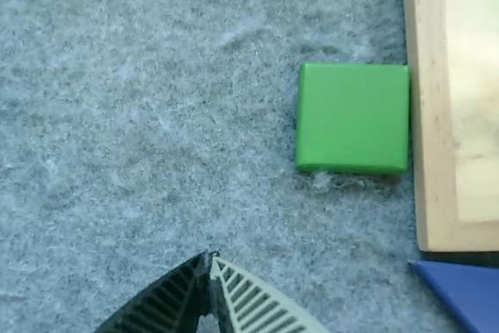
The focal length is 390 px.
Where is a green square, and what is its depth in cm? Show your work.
Pixel: (352, 116)
Edges: (297, 116), (409, 120)
Apparent size = sqrt((409 - 297)^2 + (120 - 116)^2) = 112 px
Real size: about 3.5 cm
Depth = focal length * real size / apparent size = 390 * 3.5 / 112 = 12.2 cm
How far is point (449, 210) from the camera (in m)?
0.120
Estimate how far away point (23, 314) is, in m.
0.134
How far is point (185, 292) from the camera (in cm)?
11.0
